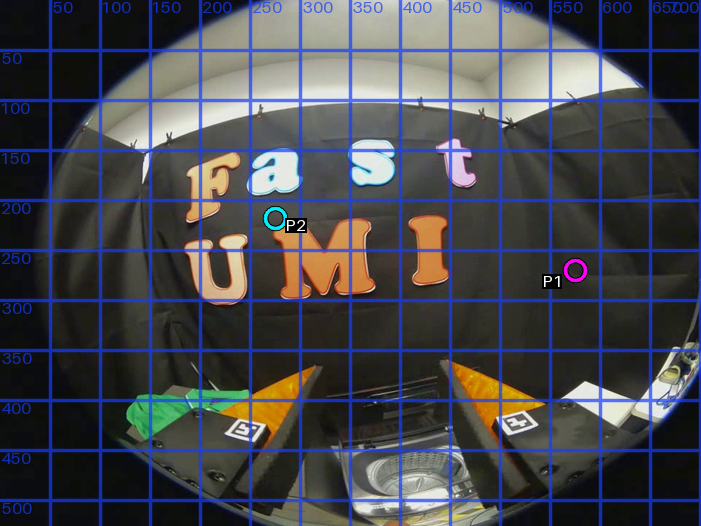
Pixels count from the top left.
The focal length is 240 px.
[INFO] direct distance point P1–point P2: 134.9 cm
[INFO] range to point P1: 69.6 cm
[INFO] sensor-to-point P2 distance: 89.5 cm
